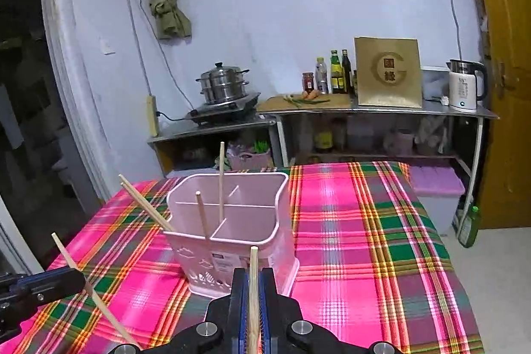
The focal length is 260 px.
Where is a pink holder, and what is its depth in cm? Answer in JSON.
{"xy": [253, 219], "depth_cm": 30.1}
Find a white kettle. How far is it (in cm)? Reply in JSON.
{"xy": [462, 95], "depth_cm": 78.4}
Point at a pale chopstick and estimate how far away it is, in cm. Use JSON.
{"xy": [89, 289], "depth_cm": 16.4}
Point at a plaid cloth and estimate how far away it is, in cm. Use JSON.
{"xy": [376, 275], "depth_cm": 31.4}
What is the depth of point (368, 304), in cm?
27.9
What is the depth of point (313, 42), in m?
1.250
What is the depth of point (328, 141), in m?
1.427
